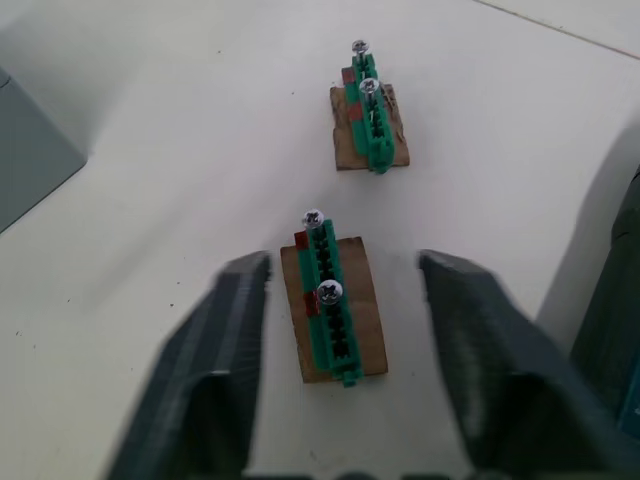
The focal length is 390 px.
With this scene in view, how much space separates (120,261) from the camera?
13.2cm

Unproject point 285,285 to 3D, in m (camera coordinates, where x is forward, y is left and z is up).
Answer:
(0.120, 0.010, -0.015)

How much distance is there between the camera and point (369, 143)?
5.06 inches

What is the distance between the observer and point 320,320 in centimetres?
10.3

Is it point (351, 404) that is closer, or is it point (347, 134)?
point (351, 404)

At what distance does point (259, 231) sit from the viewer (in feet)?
0.434

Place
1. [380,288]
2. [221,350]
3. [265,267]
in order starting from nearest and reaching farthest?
[221,350] < [265,267] < [380,288]

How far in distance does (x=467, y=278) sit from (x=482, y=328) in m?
0.013

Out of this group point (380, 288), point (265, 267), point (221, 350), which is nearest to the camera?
point (221, 350)

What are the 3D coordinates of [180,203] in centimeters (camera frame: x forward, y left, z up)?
(14.0, 4.9, 1.2)

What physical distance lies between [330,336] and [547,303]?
0.066 m

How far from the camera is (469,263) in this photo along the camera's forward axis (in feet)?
0.293

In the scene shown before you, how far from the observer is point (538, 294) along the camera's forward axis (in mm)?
115

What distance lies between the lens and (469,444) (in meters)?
0.073

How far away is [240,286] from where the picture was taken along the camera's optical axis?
7.8cm

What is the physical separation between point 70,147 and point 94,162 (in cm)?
1.1

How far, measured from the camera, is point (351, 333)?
0.319 feet

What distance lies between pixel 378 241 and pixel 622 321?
66 mm

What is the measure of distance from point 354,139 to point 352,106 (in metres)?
0.012

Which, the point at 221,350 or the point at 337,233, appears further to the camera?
the point at 337,233

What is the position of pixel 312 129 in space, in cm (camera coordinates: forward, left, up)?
(15.2, 0.3, 4.2)
